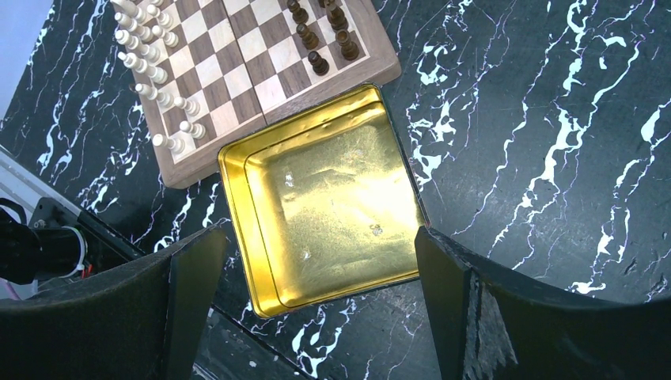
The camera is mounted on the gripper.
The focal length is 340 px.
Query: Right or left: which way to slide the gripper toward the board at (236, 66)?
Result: Left.
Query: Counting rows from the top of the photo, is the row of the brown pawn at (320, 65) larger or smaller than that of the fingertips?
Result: Smaller.
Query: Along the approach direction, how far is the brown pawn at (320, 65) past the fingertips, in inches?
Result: 9 in.
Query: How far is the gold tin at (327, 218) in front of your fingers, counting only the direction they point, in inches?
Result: 5 in.
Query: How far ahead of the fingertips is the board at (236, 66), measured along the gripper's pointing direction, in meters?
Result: 0.26 m.
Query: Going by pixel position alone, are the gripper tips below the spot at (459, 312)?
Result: No.
